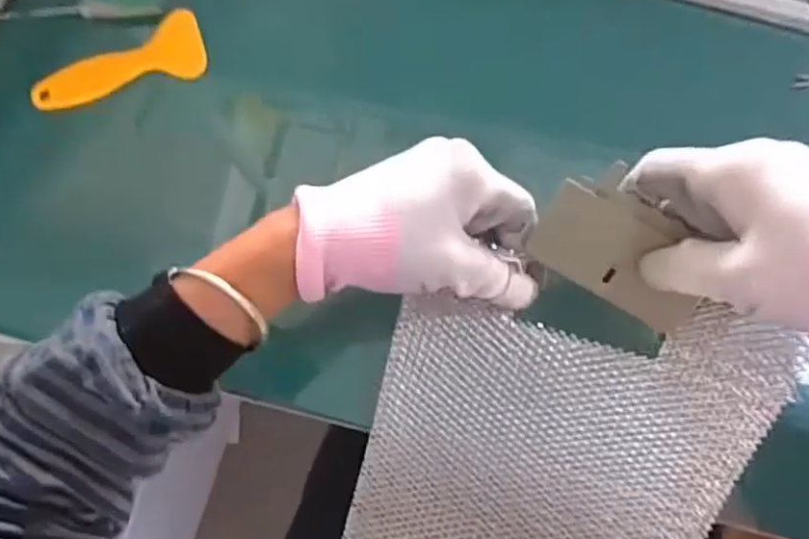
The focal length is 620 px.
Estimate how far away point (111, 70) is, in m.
0.44
